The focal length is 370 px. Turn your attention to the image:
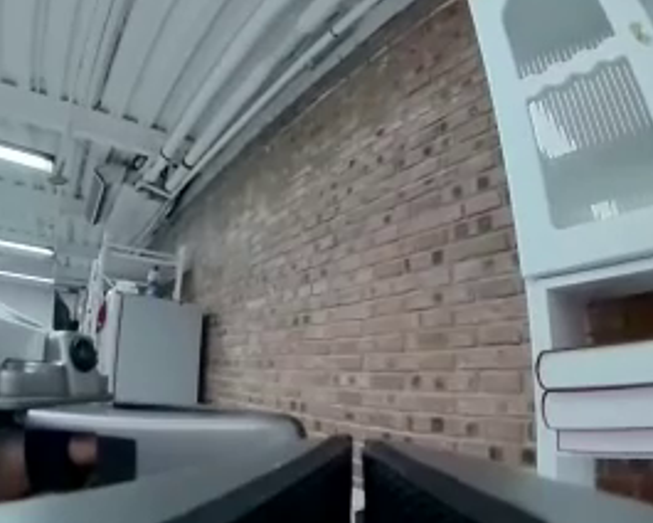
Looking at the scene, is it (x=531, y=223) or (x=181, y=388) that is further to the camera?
(x=181, y=388)

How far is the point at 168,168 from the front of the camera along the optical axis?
2714mm

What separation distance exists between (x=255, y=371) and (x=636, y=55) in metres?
1.763

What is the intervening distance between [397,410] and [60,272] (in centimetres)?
513.6

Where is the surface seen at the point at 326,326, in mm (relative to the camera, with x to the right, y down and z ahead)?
(-2, 243, 1374)

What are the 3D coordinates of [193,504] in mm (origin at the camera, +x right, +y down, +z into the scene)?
(-30, 53, 72)

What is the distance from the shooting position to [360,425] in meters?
1.148

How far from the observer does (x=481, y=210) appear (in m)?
0.941

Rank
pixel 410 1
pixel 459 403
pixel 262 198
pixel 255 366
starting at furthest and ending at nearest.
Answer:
pixel 262 198, pixel 255 366, pixel 410 1, pixel 459 403

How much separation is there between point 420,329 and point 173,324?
5.134 feet

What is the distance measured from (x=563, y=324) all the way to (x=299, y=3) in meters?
1.696

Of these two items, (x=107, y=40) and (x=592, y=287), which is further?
(x=107, y=40)

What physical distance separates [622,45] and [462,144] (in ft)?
2.004

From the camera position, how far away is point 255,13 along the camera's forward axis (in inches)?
54.65

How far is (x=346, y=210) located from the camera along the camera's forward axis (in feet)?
4.595

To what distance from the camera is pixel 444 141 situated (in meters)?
1.080

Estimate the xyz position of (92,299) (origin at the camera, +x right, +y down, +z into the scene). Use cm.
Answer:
(-166.4, 26.8, 245.9)

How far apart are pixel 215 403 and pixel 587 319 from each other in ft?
6.298

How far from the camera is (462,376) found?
90.2 centimetres

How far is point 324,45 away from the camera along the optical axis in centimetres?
151.8

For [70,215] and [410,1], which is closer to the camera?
[410,1]

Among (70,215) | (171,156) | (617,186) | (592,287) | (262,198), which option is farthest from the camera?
(70,215)

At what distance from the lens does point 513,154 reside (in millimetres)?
556
